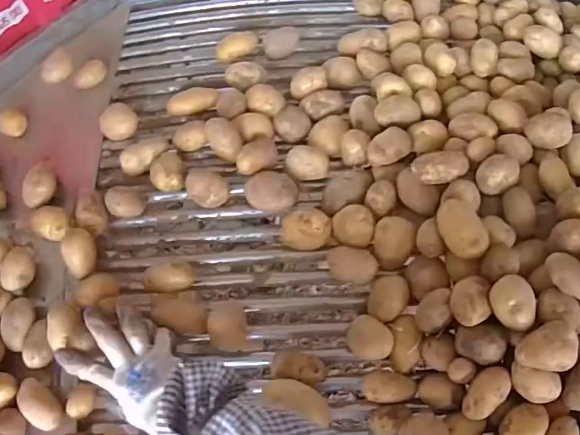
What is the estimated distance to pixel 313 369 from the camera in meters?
0.51

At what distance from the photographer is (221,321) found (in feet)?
1.72

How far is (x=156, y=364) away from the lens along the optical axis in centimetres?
47.4

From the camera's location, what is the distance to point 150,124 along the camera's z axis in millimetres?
698

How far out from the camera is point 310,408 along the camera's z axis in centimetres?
47.4

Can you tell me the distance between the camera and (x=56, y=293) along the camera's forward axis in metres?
0.59

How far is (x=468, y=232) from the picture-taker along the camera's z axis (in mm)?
488

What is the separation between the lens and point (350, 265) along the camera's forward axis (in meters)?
0.56
